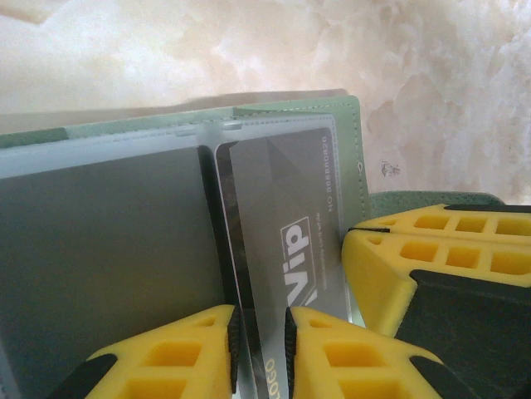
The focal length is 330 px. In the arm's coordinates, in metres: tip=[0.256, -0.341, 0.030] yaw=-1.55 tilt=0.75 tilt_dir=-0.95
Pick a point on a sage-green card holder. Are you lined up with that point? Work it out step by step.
Sage-green card holder: at (353, 150)
Going straight down, the gripper lands at: (257, 318)
Error right in the picture ≈ 0.053 m
Error up in the picture ≈ 0.053 m
Picture right, in the arm's axes = (cos(yaw), sin(yaw)) = (cos(-1.55), sin(-1.55)) = (0.021, -1.000)
Picture up, in the arm's axes = (-sin(yaw), cos(yaw)) = (1.000, 0.021)
Move = error right * picture right + error up * picture up = 0.053 * (0.021, -1.000) + 0.053 * (1.000, 0.021) = (0.054, -0.052) m
Goal = tip + move = (0.256, -0.341) + (0.054, -0.052) = (0.310, -0.393) m
Length of the move = sqrt(0.054^2 + (-0.052)^2) = 0.075 m
Lined up (within 0.02 m)? 0.075 >= 0.02, so no
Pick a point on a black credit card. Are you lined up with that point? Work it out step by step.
Black credit card: at (290, 208)
Going straight down, the gripper lands at: (257, 318)
Error right in the picture ≈ 0.016 m
Error up in the picture ≈ 0.032 m
Picture right, in the arm's axes = (cos(yaw), sin(yaw)) = (cos(-1.55), sin(-1.55)) = (0.021, -1.000)
Picture up, in the arm's axes = (-sin(yaw), cos(yaw)) = (1.000, 0.021)
Move = error right * picture right + error up * picture up = 0.016 * (0.021, -1.000) + 0.032 * (1.000, 0.021) = (0.032, -0.015) m
Goal = tip + move = (0.256, -0.341) + (0.032, -0.015) = (0.288, -0.356) m
Length of the move = sqrt(0.032^2 + (-0.015)^2) = 0.035 m
Lined up (within 0.02 m)? 0.035 >= 0.02, so no
